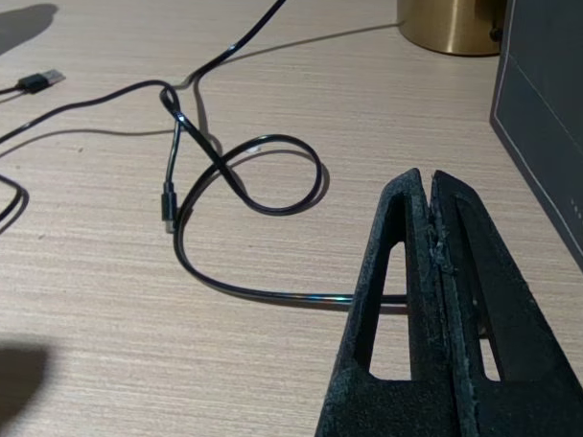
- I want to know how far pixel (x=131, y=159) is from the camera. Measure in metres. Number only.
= 0.401
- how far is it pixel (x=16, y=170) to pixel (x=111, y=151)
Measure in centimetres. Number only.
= 5.7
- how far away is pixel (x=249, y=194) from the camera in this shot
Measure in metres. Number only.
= 0.363
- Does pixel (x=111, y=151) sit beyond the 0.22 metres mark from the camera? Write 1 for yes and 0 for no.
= 1
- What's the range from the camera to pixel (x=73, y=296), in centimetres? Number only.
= 31.9
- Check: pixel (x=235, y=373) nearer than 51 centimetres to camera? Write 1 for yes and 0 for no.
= 1
